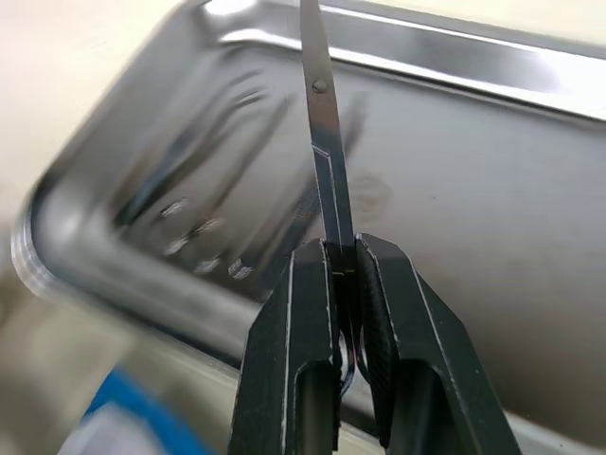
**Question:** which is deeper the metal tray at [454, 57] or the scissors at [326, 132]
**Answer:** My answer is the metal tray.

**Question:** What distance is the point at [499, 95] from the camera at?
**Answer:** 20.1 centimeters or so.

**Question:** Checking: how far is the point at [104, 212] from my camera right now?
**Answer:** Estimated at 19.2 centimeters.

**Question:** How far into the scene is the point at [321, 47], counting from the camera?
**Answer:** Roughly 11.7 centimeters.

**Question:** How far back from the lens is the point at [266, 100]?
**Answer:** Roughly 22.4 centimeters from the viewpoint.

**Question:** Measured from the camera, is the point at [390, 108] farther than the point at [500, 267]?
**Answer:** Yes

**Question:** How far is the point at [555, 86] from me, looking through this camera?
**Answer:** Estimated at 19.0 centimeters.

**Question:** What distance separates the metal tray at [454, 57] from the scissors at [326, 132]?
**Answer:** It comes to 14.0 centimeters.

